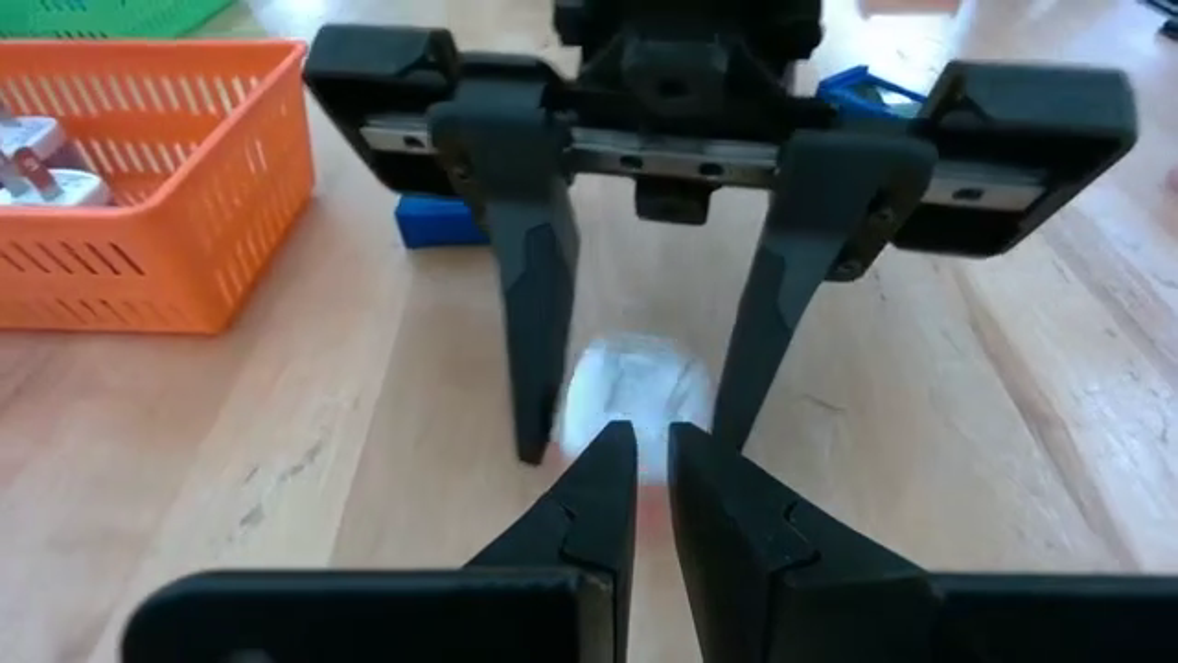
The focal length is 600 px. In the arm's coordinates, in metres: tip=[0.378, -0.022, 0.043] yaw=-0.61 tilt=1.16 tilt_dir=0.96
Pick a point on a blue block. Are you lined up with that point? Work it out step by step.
Blue block: at (435, 221)
Where the gripper would land, going straight down: (639, 559)
Offset right in the picture ≈ -0.069 m
Offset up in the picture ≈ 0.119 m
Picture right, in the arm's axes = (cos(yaw), sin(yaw)) = (cos(-0.61), sin(-0.61)) = (0.820, -0.573)
Picture up, in the arm's axes = (-sin(yaw), cos(yaw)) = (0.573, 0.820)
Move = offset right × picture right + offset up × picture up = -0.069 × (0.820, -0.573) + 0.119 × (0.573, 0.820) = (0.012, 0.137) m
New position = tip + move = (0.378, -0.022) + (0.012, 0.137) = (0.390, 0.115) m
Length of the move = √(0.012² + 0.137²) = 0.138 m
Lined up (within 0.02 m)? 0.138 ≥ 0.02, so no
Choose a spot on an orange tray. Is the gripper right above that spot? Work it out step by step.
Orange tray: at (181, 111)
Where the gripper would land, going straight down: (639, 559)
Offset right in the picture ≈ -0.174 m
Offset up in the picture ≈ 0.165 m
Picture right, in the arm's axes = (cos(yaw), sin(yaw)) = (cos(-0.61), sin(-0.61)) = (0.820, -0.573)
Picture up, in the arm's axes = (-sin(yaw), cos(yaw)) = (0.573, 0.820)
Move = offset right × picture right + offset up × picture up = -0.174 × (0.820, -0.573) + 0.165 × (0.573, 0.820) = (-0.048, 0.235) m
New position = tip + move = (0.378, -0.022) + (-0.048, 0.235) = (0.330, 0.213) m
Length of the move = √((-0.048)² + 0.235²) = 0.240 m
Lined up (within 0.02 m)? 0.240 ≥ 0.02, so no
